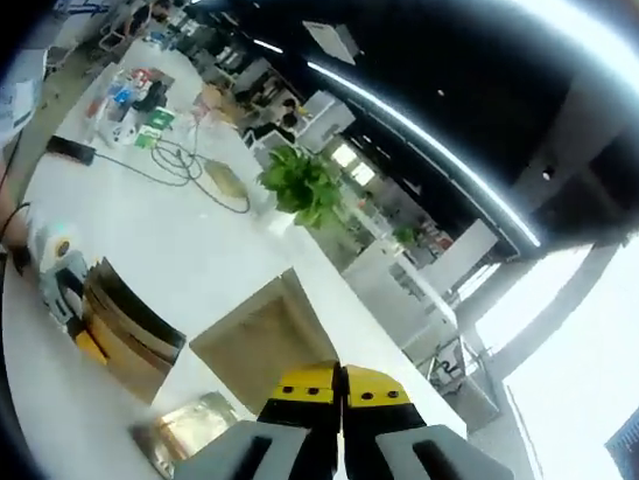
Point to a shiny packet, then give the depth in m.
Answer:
(192, 424), 0.239 m

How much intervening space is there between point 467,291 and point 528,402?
4459 mm

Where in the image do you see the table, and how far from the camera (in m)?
[188, 237], 0.552 m

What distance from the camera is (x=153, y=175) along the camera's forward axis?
588 millimetres

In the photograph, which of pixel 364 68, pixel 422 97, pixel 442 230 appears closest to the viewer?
pixel 422 97

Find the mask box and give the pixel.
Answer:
[135,332]

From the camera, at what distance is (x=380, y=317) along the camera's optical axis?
1.107 m

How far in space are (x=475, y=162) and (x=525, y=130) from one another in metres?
1.507

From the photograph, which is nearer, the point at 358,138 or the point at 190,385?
the point at 190,385

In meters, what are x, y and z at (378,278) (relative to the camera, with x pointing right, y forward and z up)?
(0.290, 1.192, -0.191)

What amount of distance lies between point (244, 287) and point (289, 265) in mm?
279

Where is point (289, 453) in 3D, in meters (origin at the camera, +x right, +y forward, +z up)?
(-0.010, 0.045, -0.053)

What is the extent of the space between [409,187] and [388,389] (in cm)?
625.4

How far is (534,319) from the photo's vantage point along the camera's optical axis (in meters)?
1.758

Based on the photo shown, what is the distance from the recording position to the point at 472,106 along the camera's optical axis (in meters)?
2.282

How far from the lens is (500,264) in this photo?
4724 mm

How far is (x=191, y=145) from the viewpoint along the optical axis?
0.932 meters

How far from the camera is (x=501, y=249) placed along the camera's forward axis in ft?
15.218

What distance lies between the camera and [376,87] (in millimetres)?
3742

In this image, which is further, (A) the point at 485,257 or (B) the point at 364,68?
(A) the point at 485,257
